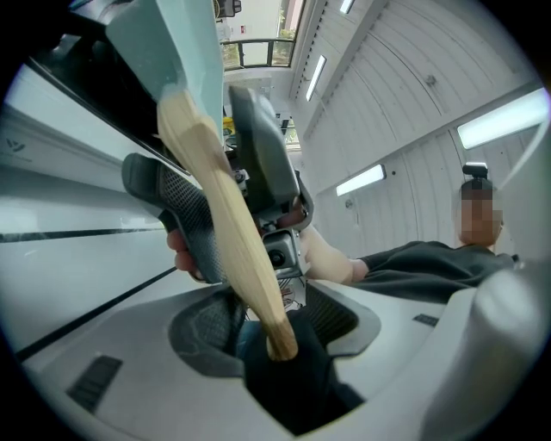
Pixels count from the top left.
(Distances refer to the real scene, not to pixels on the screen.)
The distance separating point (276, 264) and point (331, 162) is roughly 3.01 meters.
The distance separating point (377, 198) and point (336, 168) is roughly 1.10 meters.
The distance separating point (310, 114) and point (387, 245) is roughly 3.29 meters.
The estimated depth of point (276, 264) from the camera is 0.13 meters.
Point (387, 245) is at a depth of 1.68 meters.
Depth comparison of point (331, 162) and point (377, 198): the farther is point (331, 162).
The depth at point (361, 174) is 1.61 meters.
